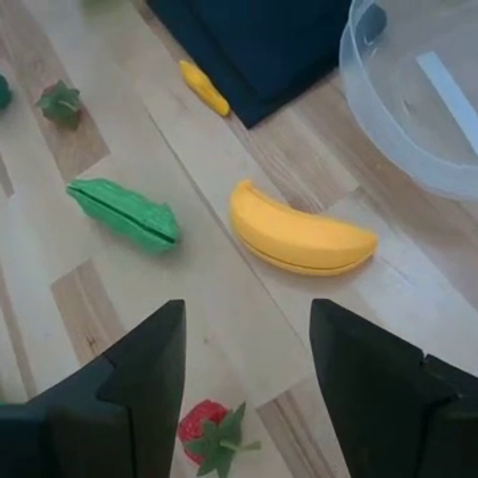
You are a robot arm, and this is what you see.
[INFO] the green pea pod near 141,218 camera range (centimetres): 29
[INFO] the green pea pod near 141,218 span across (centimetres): 3
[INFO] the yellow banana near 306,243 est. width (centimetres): 3
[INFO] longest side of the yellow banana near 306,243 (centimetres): 8
